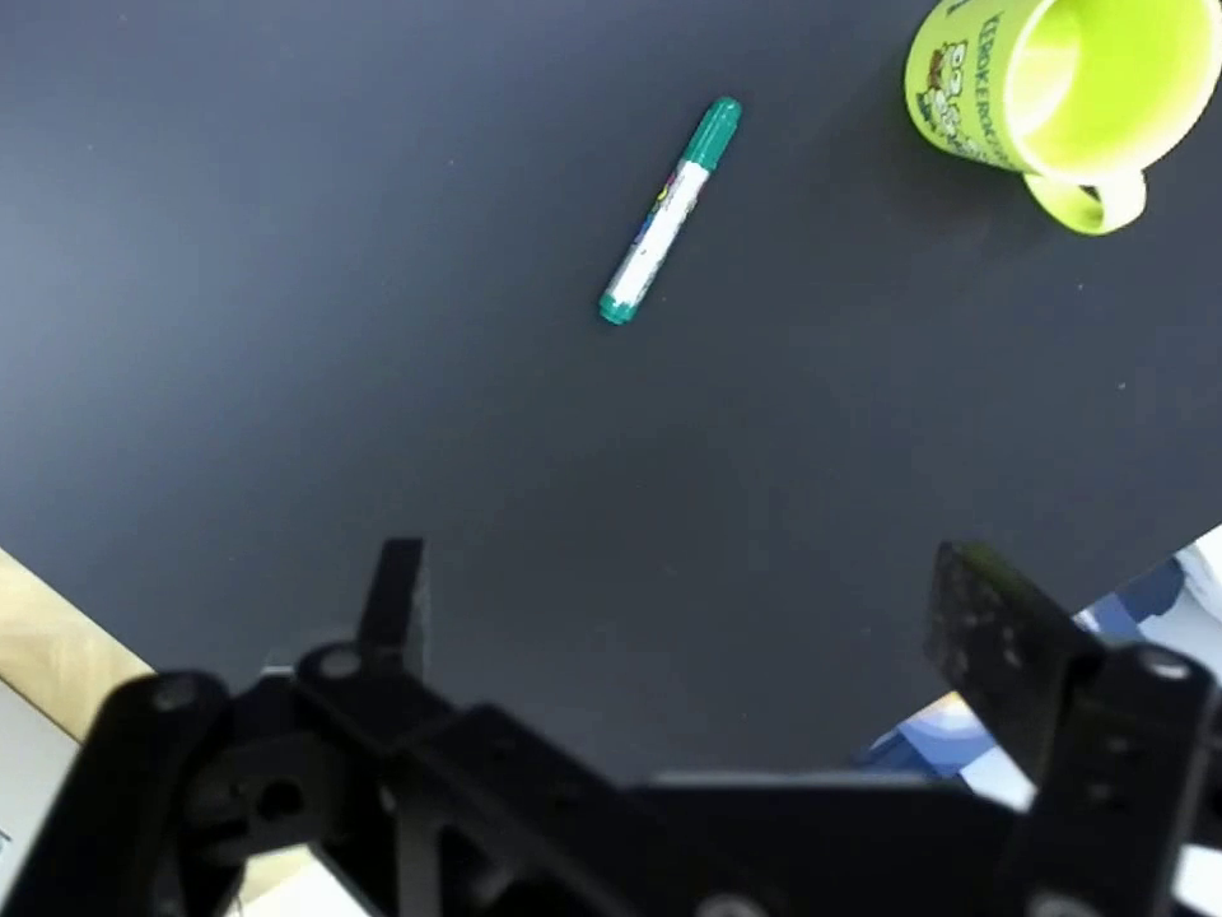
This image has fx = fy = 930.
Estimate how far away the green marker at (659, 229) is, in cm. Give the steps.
Physical span: about 12.0 cm
Edge pixels: (608, 321), (732, 100)
Span in the image = sqrt((732 - 608)^2 + (321 - 100)^2) = 253 px
Depth = focal length * physical span / span in the image = 930 * 12.0 / 253 = 44.1 cm
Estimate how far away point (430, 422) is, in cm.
52.0
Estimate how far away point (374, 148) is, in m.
0.458
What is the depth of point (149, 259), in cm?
47.5
